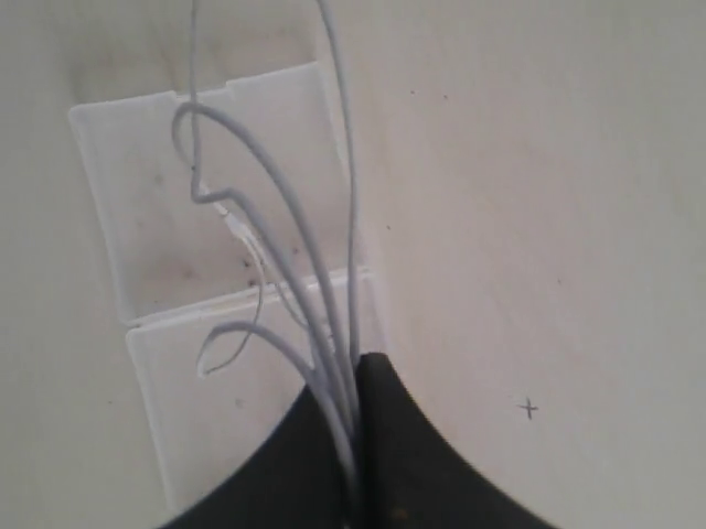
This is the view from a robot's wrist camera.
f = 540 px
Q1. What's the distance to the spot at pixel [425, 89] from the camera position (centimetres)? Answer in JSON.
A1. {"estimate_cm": 26.6}

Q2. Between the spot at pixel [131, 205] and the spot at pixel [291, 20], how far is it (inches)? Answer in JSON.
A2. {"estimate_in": 4.5}

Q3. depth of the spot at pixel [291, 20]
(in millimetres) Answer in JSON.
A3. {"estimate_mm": 259}

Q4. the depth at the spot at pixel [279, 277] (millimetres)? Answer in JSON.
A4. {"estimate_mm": 251}

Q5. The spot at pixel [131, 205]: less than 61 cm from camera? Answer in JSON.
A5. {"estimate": true}

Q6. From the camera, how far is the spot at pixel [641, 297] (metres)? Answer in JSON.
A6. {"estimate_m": 0.275}

